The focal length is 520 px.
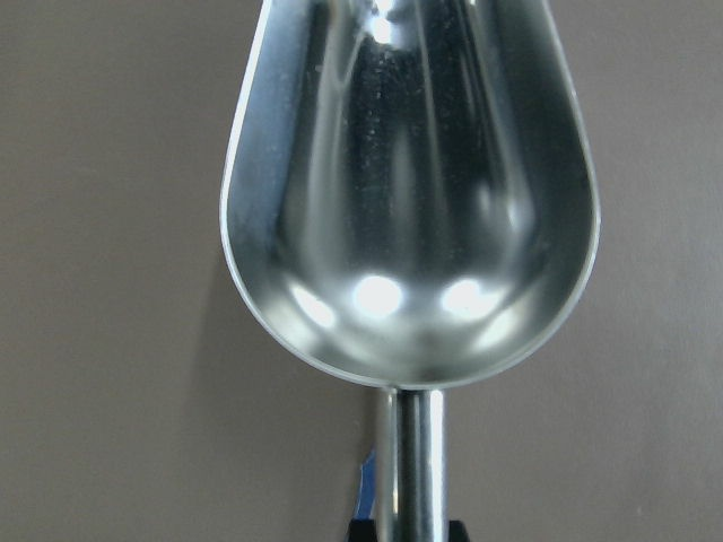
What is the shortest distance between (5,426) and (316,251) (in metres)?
0.194

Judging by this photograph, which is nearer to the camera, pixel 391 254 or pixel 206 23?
pixel 391 254

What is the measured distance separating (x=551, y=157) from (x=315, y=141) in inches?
2.59

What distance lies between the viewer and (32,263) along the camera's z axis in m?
0.237

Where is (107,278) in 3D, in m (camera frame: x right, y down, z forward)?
(-0.116, 0.004, 0.237)

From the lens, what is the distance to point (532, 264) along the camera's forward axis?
13.8cm

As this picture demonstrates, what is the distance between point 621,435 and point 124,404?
0.740 feet

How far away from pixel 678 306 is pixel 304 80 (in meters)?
0.200

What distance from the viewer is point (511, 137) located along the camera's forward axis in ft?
0.475

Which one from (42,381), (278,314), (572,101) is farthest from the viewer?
(42,381)

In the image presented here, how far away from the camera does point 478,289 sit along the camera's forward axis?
137 mm

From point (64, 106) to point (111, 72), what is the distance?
2.6 centimetres

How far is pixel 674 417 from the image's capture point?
0.238 metres

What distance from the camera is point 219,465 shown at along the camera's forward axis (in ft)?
0.770

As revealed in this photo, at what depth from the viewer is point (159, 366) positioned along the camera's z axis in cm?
23.6

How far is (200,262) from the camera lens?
23.8 cm

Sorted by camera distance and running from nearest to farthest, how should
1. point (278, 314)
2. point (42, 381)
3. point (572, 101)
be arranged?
point (278, 314) < point (572, 101) < point (42, 381)

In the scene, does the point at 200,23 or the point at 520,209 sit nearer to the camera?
the point at 520,209

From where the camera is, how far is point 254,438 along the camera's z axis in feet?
0.772

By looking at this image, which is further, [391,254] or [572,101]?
[572,101]

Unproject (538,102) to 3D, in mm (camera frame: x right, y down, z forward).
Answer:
(51, -48, 151)

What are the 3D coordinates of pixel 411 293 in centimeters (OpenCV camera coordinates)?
(1.3, 0.6, 13.6)

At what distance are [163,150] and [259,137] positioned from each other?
4.95 inches
